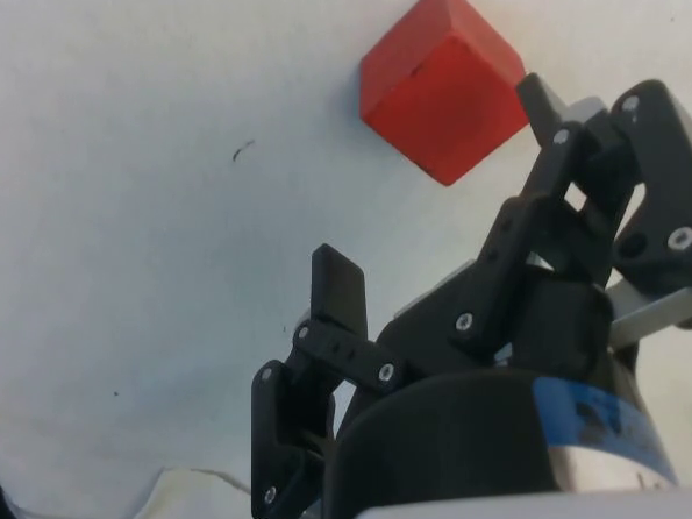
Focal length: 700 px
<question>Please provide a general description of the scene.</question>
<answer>A two-fingered robotic gripper extends over a pale surface that bears a few small dark marks. A single block lies near the tip of one of its open fingers.</answer>
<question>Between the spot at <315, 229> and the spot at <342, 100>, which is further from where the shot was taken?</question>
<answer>the spot at <315, 229></answer>
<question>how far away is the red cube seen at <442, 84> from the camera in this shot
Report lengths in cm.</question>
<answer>26.4 cm</answer>
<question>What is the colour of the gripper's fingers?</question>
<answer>Black.</answer>
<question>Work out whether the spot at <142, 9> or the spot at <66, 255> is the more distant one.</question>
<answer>the spot at <66, 255></answer>
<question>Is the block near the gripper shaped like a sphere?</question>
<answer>No, it is a cube.</answer>
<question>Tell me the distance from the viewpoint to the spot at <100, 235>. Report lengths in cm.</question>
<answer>38.5 cm</answer>
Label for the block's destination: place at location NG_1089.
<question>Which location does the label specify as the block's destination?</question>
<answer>The label specifies location NG_1089.</answer>
